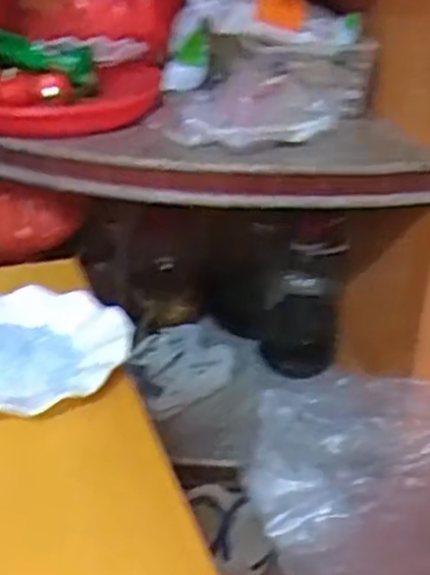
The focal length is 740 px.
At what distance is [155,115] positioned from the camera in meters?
1.080

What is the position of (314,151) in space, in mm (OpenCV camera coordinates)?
(141, -191, 1051)

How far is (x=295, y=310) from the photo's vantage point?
1.464 m

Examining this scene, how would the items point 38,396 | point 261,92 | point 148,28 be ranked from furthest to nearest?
1. point 148,28
2. point 261,92
3. point 38,396

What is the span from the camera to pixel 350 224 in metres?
1.293

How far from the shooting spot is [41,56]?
3.784 feet

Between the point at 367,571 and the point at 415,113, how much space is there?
72.3cm

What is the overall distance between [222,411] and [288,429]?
0.559 ft

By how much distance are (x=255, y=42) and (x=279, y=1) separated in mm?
70

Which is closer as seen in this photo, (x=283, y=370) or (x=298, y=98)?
(x=298, y=98)

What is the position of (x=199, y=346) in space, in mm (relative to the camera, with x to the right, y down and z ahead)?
(-29, 115, 1430)

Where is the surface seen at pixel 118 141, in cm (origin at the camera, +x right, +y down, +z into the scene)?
(-13.7, -20.7, 106.1)

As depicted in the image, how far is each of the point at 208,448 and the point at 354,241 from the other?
45.1 cm

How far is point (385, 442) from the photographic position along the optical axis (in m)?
1.182

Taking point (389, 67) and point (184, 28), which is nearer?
point (389, 67)

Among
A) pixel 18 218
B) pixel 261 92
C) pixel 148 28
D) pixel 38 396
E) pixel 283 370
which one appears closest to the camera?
pixel 38 396

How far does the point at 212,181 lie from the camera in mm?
1017

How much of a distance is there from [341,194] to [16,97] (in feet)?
1.725

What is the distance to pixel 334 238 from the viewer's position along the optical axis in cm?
133.9

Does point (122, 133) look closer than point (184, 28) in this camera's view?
Yes

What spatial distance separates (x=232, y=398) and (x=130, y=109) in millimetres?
586

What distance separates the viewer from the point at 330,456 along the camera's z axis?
1.201m

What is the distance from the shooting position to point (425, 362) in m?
1.229
